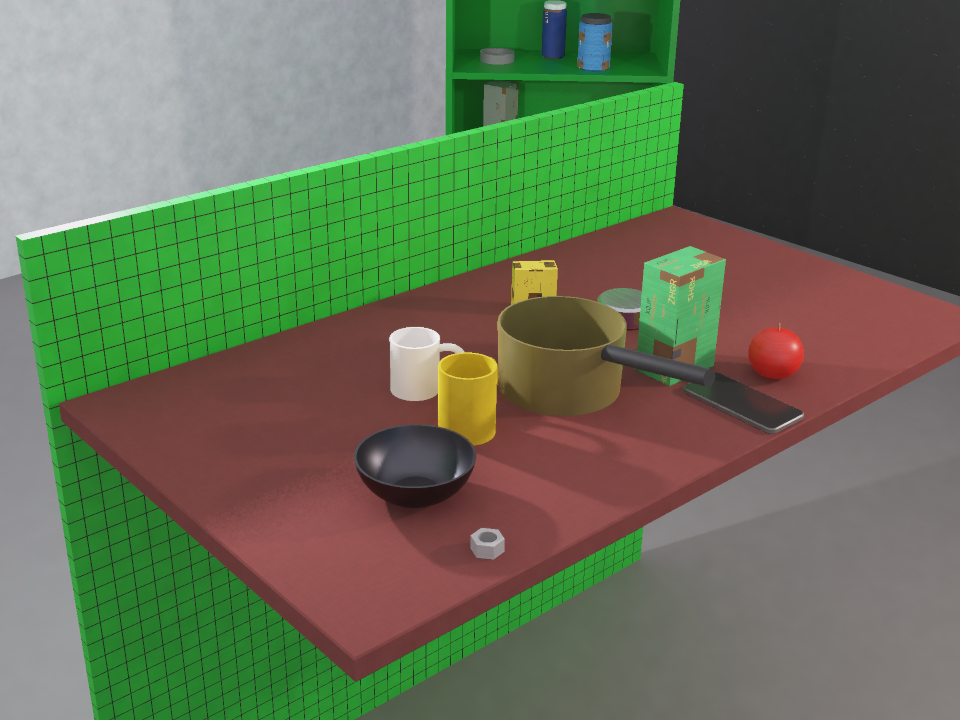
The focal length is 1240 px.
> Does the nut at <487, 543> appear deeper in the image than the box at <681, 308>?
no
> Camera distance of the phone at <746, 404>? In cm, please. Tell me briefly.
It's 163 centimeters away.
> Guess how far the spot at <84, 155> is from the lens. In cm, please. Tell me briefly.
About 408 centimeters.
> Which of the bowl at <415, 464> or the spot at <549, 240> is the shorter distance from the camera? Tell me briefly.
The bowl at <415, 464> is closer.
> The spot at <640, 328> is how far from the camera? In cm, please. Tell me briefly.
170 centimeters from the camera.
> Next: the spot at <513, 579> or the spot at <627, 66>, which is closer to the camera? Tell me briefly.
The spot at <513, 579> is nearer the lens.
